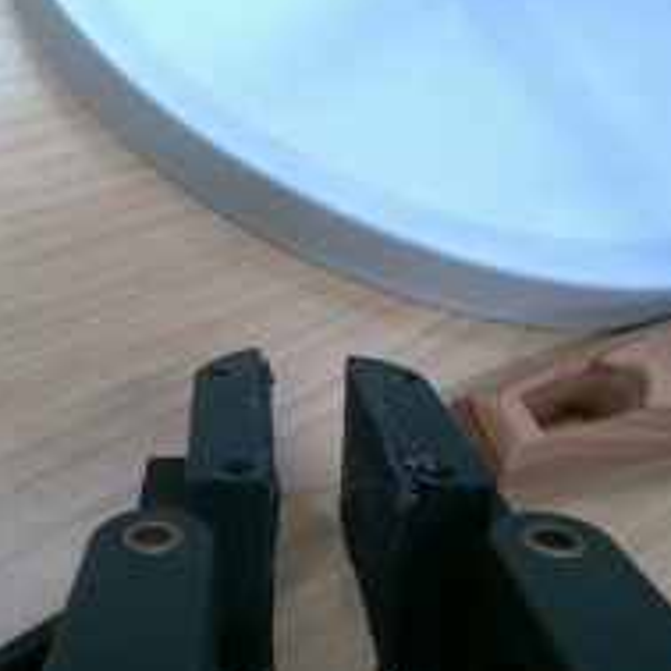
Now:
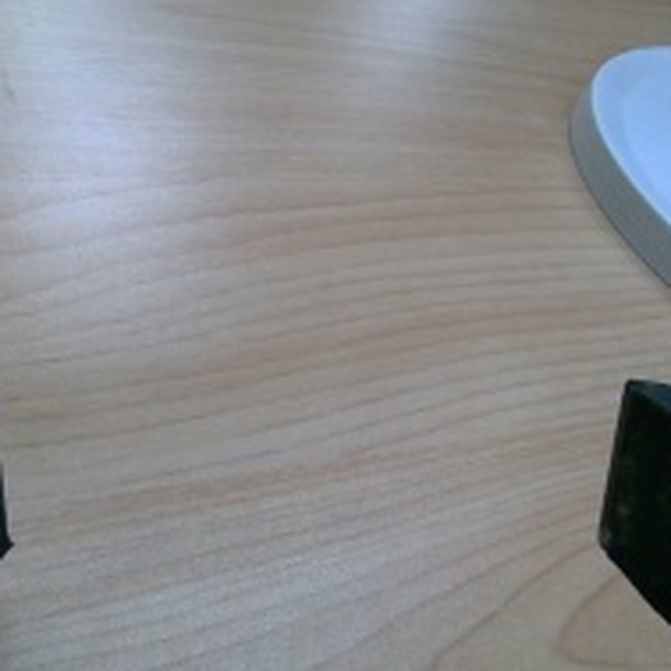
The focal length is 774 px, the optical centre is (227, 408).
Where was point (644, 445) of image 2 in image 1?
on the gripper
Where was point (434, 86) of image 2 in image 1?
out of view
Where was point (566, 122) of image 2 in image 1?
out of view
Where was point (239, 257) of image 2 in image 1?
out of view
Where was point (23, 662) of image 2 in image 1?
out of view
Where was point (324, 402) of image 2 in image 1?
out of view
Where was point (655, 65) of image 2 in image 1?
out of view
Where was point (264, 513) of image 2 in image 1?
out of view
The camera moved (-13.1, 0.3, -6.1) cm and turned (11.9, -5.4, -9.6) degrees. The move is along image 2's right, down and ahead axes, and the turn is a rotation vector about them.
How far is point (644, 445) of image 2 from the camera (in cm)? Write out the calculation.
In image 1: it moves with the camera, so can't triangulate
Estimated depth ≈ 8.8 cm
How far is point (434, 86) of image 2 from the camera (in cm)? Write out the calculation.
In image 1: out of view, so can't triangulate
Estimated depth ≈ 25.9 cm
